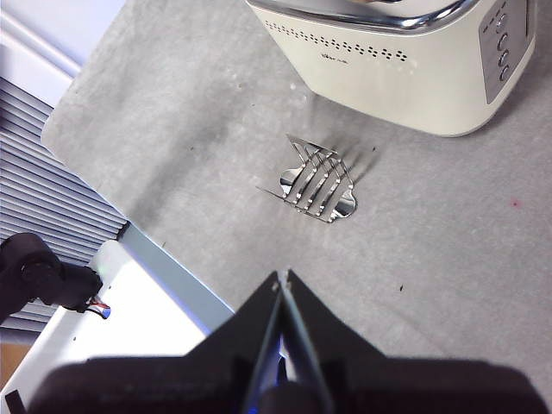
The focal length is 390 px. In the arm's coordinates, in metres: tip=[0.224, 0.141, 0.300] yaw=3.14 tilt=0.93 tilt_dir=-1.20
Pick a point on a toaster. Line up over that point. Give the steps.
Toaster: pixel (432, 66)
Where the gripper would land: (420, 372)
Offset right in the image ~ 0.062 m
Offset up in the image ~ 0.215 m
Image right, in the arm's axes = (cos(yaw), sin(yaw)) = (cos(3.14), sin(3.14)) = (-1.000, 0.002)
Image up, in the arm's axes = (-sin(yaw), cos(yaw)) = (-0.002, -1.000)
Move = offset right * image right + offset up * image up = 0.062 * (-1.000, 0.002) + 0.215 * (-0.002, -1.000) = (-0.062, -0.215) m
New position = tip + move = (0.224, 0.141) + (-0.062, -0.215) = (0.162, -0.074) m
Distance to move = sqrt((-0.062)**2 + (-0.215)**2) = 0.224 m
Lined up to begin with (within 0.02 m)? 0.224 >= 0.02, so no
